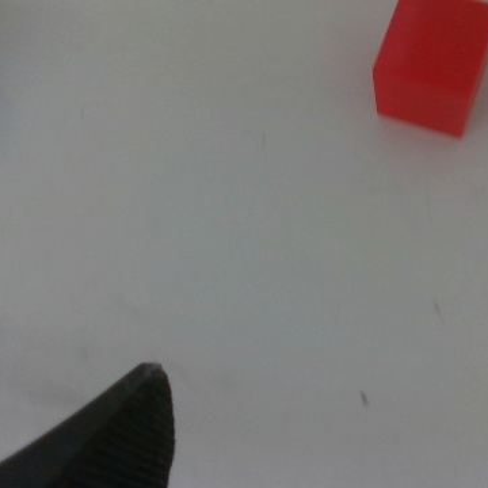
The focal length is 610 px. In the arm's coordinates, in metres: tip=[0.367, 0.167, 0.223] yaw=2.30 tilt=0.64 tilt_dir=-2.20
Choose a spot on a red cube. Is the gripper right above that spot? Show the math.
Red cube: at (435, 67)
Where the gripper would land: (402, 412)
Offset right in the image ≈ 0.023 m
Offset up in the image ≈ 0.163 m
Image right, in the arm's axes = (cos(yaw), sin(yaw)) = (cos(2.30), sin(2.30)) = (-0.666, 0.746)
Image up, in the arm's axes = (-sin(yaw), cos(yaw)) = (-0.746, -0.666)
Move = offset right × image right + offset up × image up = 0.023 × (-0.666, 0.746) + 0.163 × (-0.746, -0.666) = (-0.137, -0.091) m
New position = tip + move = (0.367, 0.167) + (-0.137, -0.091) = (0.230, 0.076) m
Distance to move = √((-0.137)² + (-0.091)²) = 0.164 m
Lined up (within 0.02 m)? 0.164 ≥ 0.02, so no
